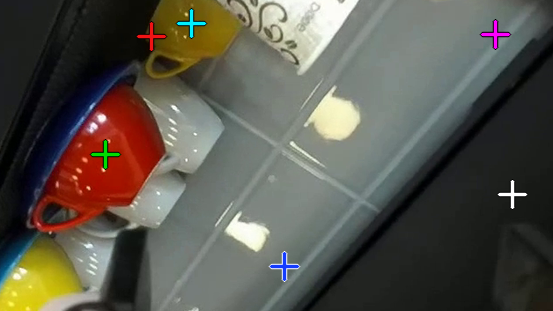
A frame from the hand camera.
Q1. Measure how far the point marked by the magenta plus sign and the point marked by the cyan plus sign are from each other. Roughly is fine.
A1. 277 millimetres

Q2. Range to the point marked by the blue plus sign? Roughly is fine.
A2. 767 millimetres

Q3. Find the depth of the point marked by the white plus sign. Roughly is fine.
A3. 601 millimetres

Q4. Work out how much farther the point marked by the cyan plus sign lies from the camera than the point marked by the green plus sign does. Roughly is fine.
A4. 132 millimetres

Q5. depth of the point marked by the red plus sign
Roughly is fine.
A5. 535 millimetres

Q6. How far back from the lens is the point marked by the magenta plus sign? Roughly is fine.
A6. 610 millimetres

